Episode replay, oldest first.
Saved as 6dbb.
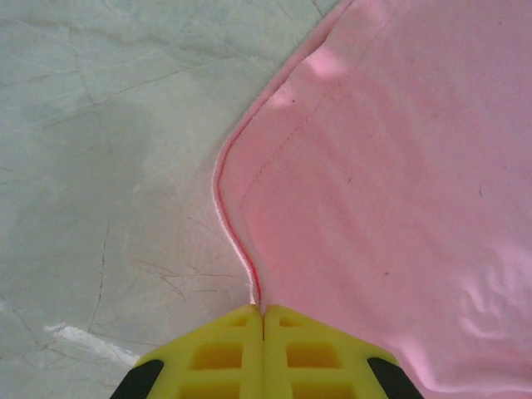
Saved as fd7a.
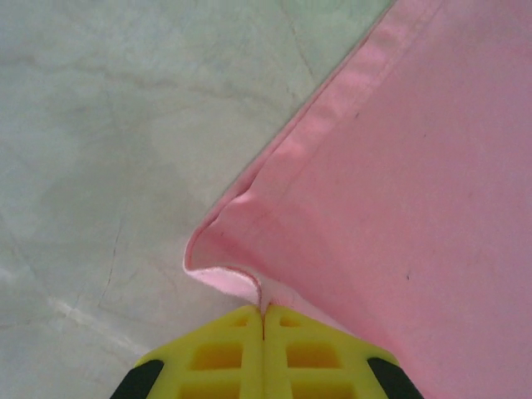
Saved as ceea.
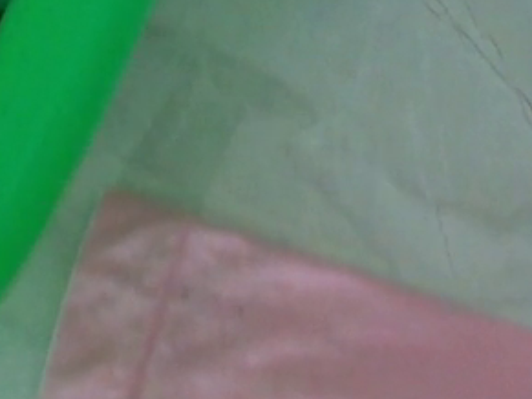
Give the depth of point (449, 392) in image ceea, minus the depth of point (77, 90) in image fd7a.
6.8 centimeters.
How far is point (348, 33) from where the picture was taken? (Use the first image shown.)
13.7 centimeters.
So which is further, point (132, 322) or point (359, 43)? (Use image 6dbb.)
Point (359, 43).
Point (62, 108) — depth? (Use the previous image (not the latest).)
12.2 centimeters.
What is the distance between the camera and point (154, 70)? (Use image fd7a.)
13.2 centimeters.
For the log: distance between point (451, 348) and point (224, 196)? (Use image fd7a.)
23.1 centimeters.
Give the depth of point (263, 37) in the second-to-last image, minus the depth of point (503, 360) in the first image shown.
-8.1 centimeters.
